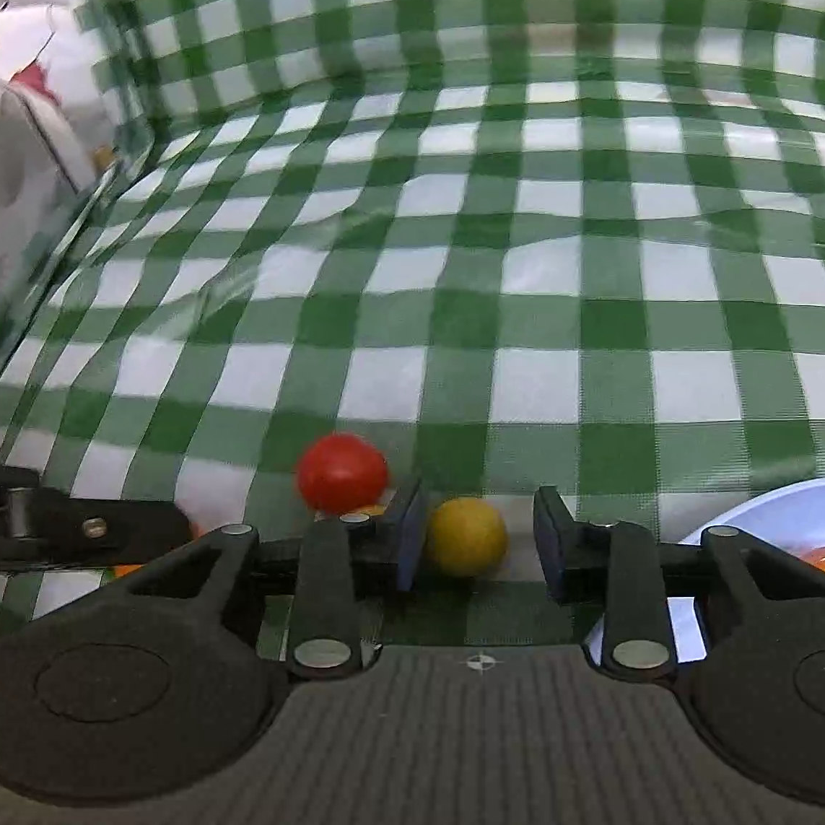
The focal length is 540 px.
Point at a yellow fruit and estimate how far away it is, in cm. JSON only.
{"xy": [465, 530], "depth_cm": 16.0}
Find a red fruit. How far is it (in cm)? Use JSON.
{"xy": [341, 474], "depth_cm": 16.5}
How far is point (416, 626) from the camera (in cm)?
16.2
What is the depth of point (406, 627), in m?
0.162
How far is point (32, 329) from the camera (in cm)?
25.6
